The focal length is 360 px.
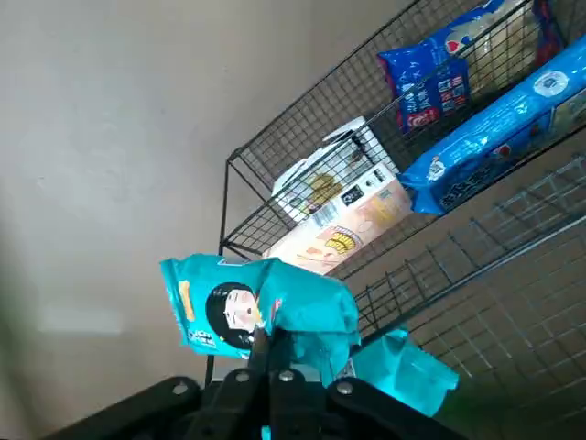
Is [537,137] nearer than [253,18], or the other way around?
[537,137]

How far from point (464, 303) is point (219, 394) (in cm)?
58.9

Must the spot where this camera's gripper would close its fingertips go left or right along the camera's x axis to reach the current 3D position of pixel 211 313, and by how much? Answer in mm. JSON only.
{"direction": "left", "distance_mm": 30}

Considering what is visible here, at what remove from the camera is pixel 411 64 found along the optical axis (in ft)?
1.350

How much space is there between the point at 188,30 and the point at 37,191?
1.165 ft

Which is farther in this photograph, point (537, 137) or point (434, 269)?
point (434, 269)

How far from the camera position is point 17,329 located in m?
0.684

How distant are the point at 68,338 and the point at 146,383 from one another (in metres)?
0.176

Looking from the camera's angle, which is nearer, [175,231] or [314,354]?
[314,354]

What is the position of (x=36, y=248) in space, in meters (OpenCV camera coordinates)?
(-0.447, 0.047, 0.608)

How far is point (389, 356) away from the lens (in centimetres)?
18.1

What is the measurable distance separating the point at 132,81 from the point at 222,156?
159 mm

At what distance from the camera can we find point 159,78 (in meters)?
0.487

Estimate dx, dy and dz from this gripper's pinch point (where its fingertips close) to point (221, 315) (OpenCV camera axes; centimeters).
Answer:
(-2.5, -1.2, 0.5)

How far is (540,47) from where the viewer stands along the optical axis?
16.15 inches

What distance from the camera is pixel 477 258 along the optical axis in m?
0.557

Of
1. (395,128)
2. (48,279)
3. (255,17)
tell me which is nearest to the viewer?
(255,17)

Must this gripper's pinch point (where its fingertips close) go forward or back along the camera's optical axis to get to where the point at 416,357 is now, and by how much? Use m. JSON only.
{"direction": "forward", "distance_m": 0.042}

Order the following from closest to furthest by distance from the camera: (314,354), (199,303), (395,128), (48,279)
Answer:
1. (314,354)
2. (199,303)
3. (395,128)
4. (48,279)

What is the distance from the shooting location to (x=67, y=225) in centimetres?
58.7

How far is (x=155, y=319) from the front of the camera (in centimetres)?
65.0

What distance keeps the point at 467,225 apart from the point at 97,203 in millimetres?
582

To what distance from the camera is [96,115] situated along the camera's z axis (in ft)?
1.682

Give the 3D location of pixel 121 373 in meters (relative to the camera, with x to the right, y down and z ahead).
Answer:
(-0.350, 0.307, 0.711)

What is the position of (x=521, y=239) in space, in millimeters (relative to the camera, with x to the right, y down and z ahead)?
(346, 28, 536)

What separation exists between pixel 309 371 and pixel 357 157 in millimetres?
369

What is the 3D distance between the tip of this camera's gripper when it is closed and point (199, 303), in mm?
40
